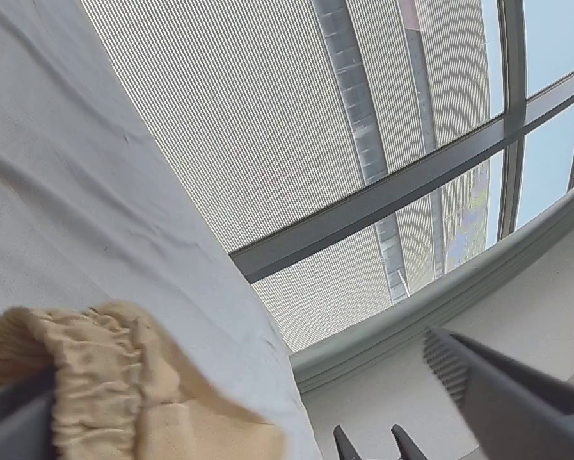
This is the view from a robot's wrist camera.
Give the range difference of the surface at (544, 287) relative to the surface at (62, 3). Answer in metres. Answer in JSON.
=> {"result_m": 1.513}
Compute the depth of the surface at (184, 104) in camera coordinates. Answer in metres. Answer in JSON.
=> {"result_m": 1.039}
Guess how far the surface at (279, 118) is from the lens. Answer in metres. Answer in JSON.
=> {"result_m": 1.193}
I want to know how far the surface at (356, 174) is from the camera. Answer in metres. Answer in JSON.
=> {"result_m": 1.483}
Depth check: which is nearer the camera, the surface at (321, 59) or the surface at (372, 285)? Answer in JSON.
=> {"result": "surface at (321, 59)"}
